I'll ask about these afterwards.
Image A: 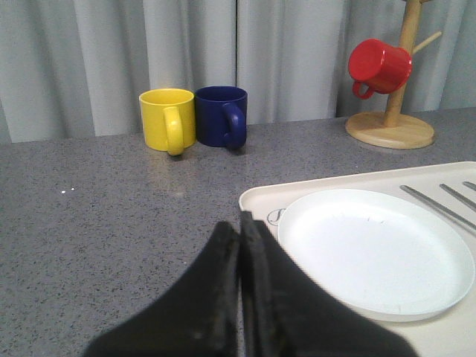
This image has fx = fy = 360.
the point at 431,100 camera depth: 0.757 m
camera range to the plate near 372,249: 0.382 m
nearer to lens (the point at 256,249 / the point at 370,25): the point at 256,249
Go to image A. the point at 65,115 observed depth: 0.655 m
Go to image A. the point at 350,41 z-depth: 0.675 m
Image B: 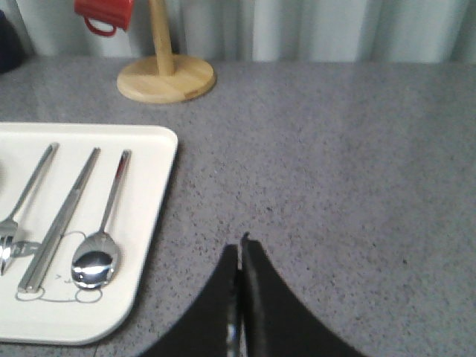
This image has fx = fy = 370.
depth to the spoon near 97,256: 0.302 m
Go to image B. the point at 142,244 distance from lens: 0.320 m
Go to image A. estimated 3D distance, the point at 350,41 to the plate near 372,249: 0.434 m
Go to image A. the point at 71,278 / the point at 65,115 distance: 0.391 m
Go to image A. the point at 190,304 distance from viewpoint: 0.068 m
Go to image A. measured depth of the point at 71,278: 0.349 m
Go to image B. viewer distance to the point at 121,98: 0.533 m
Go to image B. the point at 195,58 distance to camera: 0.607 m
